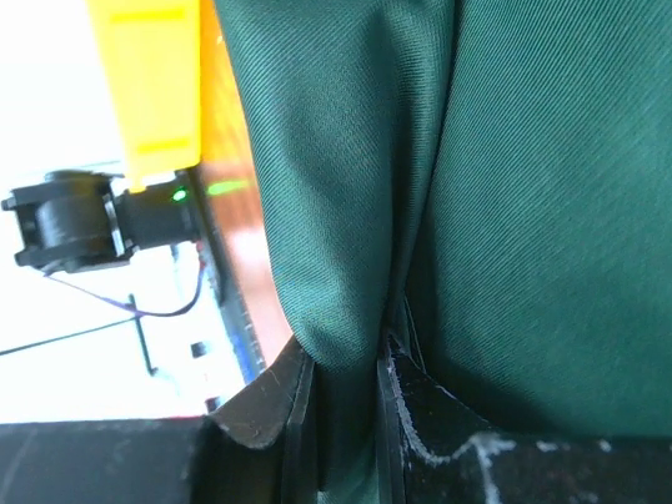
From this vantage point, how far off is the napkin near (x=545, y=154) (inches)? 3.3
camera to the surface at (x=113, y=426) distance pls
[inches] 1.3
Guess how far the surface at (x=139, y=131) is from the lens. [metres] 0.360
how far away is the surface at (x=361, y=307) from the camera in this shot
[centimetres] 10.9
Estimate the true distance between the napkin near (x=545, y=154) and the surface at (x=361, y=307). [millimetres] 49
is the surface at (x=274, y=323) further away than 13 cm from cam yes
